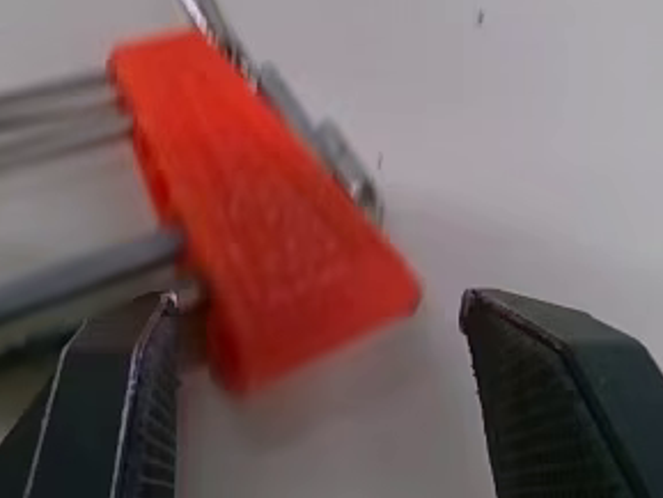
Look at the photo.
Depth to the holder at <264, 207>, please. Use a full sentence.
Looking through the camera, the holder at <264, 207> is about 110 millimeters away.

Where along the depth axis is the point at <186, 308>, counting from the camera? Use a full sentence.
Along the camera's viewing axis, the point at <186, 308> is 105 millimeters out.

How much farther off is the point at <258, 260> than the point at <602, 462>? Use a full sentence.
Along the optical axis, the point at <258, 260> lies beyond the point at <602, 462> by 35 millimeters.

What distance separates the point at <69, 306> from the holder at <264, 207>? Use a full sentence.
The direct distance between the point at <69, 306> and the holder at <264, 207> works out to 26 millimeters.

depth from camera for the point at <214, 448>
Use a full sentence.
From where the picture was taken, the point at <214, 448> is about 105 millimeters away.

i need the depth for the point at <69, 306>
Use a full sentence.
The point at <69, 306> sits 102 millimeters from the camera.

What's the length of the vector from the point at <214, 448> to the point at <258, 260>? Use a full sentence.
The point at <214, 448> and the point at <258, 260> sit about 23 millimeters from each other.

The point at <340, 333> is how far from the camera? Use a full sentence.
The z-distance from the camera to the point at <340, 333> is 108 millimeters.

